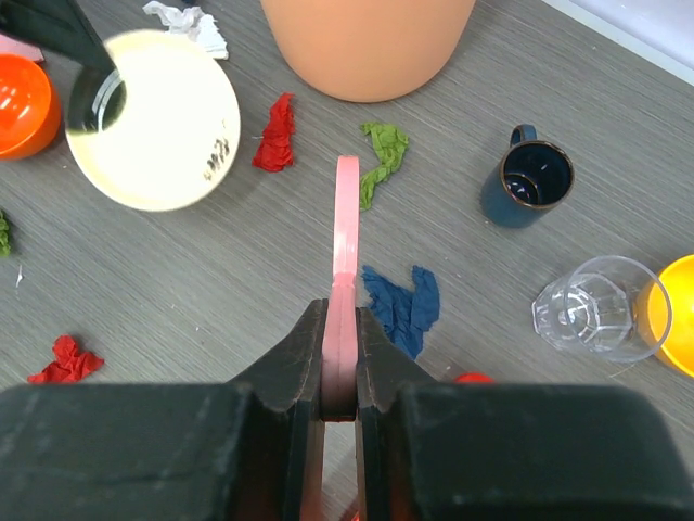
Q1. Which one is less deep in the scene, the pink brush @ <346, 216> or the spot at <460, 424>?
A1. the spot at <460, 424>

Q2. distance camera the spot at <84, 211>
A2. 17.7 in

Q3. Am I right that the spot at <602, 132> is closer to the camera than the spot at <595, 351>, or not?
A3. no

